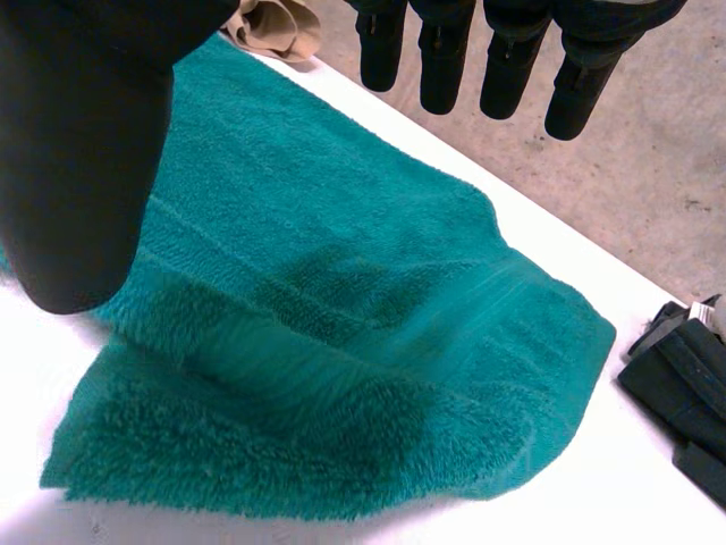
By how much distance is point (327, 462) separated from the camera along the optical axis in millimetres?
117

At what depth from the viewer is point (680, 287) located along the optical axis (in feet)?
1.94

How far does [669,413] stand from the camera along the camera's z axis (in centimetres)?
26.0

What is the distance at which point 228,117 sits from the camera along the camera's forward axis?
1.071 feet

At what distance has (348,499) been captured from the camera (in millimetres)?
115

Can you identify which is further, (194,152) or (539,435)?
(194,152)

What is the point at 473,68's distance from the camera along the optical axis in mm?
638

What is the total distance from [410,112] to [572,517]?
62.6 centimetres

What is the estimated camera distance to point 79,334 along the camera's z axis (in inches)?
5.47

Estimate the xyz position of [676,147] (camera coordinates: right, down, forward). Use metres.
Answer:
(0.396, -0.152, 0.551)

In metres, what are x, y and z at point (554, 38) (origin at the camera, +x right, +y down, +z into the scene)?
(0.256, -0.303, 0.581)

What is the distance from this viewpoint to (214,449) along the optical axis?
0.10 metres

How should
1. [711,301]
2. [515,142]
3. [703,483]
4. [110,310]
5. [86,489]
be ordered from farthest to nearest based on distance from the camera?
[515,142] > [711,301] > [703,483] > [110,310] > [86,489]

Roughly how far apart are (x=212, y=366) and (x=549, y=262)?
1.275ft

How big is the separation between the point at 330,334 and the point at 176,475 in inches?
3.88

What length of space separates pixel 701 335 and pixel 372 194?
225mm

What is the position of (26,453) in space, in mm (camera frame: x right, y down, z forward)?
(-83, 46, 110)

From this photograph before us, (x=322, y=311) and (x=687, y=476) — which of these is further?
(x=687, y=476)

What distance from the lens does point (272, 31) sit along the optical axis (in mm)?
603

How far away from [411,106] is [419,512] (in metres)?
0.65

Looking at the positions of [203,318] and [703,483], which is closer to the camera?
[203,318]

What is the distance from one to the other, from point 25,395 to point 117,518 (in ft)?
0.14

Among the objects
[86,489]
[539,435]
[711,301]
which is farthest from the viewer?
[711,301]
